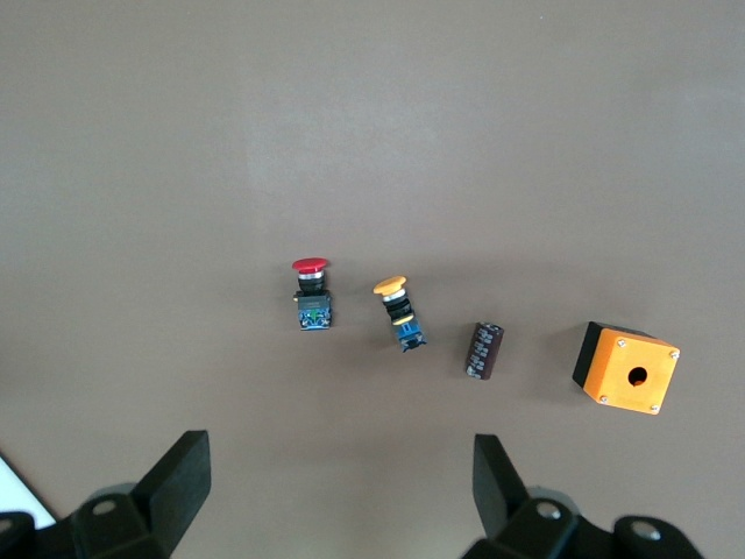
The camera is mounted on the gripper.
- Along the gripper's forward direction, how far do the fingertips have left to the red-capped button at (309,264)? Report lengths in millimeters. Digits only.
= 341
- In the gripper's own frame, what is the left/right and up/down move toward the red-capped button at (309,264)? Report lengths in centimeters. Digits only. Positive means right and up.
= -5.9, 3.9
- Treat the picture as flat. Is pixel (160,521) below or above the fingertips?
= below
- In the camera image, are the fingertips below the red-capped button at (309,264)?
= yes
